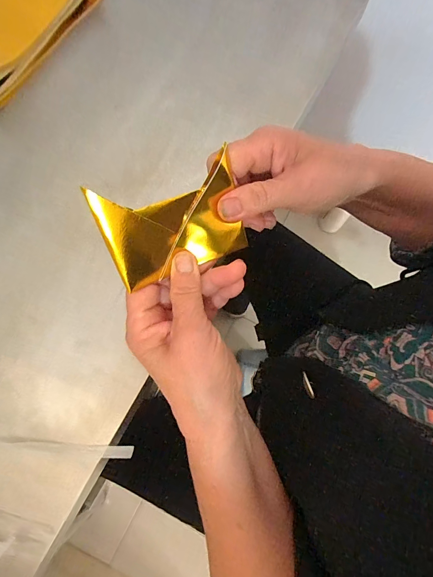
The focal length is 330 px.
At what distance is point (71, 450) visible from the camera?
26.0 cm

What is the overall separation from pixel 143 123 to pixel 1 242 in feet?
0.618

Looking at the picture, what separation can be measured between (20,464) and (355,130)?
928 mm

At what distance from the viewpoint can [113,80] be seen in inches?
14.67

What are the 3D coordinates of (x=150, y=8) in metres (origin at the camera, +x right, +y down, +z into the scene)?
(-0.081, -0.341, 0.400)

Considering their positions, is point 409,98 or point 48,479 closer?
point 48,479

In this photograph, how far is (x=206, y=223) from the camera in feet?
0.798

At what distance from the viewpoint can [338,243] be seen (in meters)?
0.561

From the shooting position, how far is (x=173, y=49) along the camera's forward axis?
15.06 inches

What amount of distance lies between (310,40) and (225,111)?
0.153 m

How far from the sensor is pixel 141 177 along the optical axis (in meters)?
0.329

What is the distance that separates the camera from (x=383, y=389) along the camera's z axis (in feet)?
0.669

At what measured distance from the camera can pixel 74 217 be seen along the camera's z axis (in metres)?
0.315

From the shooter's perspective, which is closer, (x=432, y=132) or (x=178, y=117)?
(x=178, y=117)

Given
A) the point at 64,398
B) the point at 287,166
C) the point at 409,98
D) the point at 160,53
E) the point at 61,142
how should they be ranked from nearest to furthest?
the point at 287,166 < the point at 64,398 < the point at 61,142 < the point at 160,53 < the point at 409,98

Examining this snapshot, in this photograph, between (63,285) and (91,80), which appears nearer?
(63,285)

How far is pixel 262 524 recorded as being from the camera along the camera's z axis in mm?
231

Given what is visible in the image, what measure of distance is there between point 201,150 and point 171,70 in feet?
0.422

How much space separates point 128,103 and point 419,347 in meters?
0.365

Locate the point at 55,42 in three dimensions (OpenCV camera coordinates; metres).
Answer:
(-0.188, -0.289, 0.385)

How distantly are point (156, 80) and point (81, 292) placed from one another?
0.259 m

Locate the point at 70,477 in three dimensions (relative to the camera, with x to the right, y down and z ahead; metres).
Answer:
(-0.113, 0.146, 0.253)

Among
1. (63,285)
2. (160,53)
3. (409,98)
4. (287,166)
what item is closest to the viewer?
(287,166)
